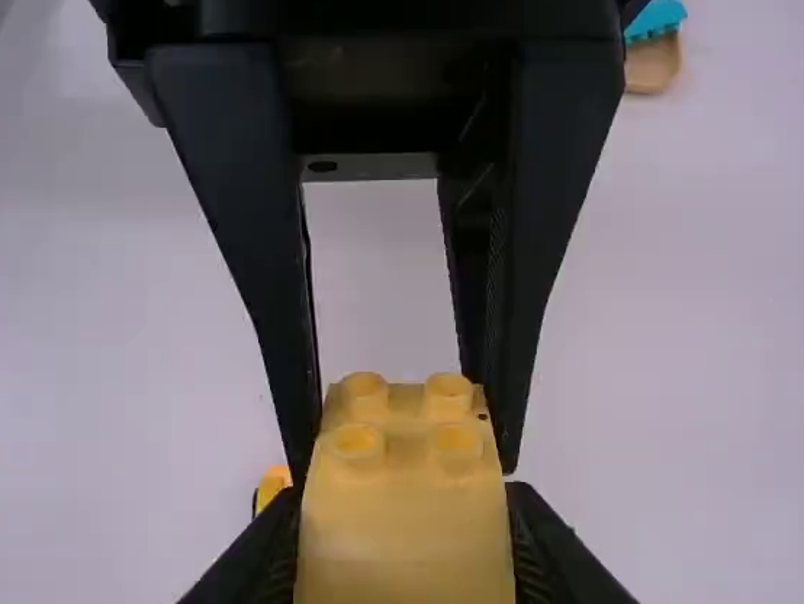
Operator: How far is the yellow block at 405,562 from where the fingertips are?
Robot: 1.3 centimeters.
